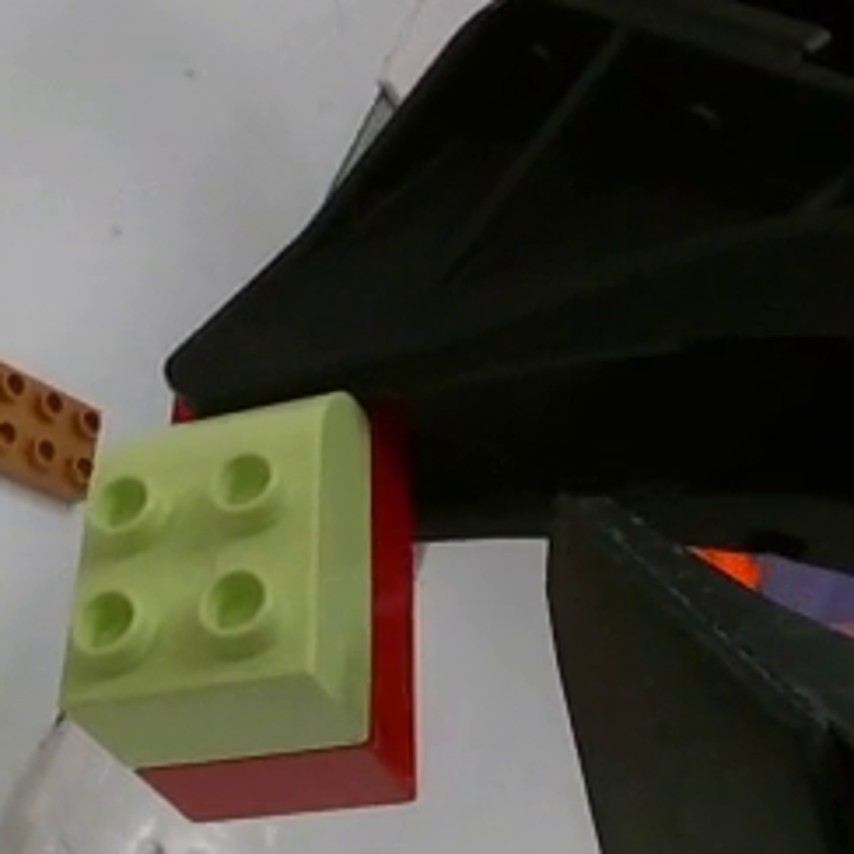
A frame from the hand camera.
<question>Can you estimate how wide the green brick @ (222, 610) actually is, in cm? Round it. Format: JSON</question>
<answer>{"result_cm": 4}</answer>
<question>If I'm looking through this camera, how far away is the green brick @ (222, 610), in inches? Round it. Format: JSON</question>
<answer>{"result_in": 6}</answer>
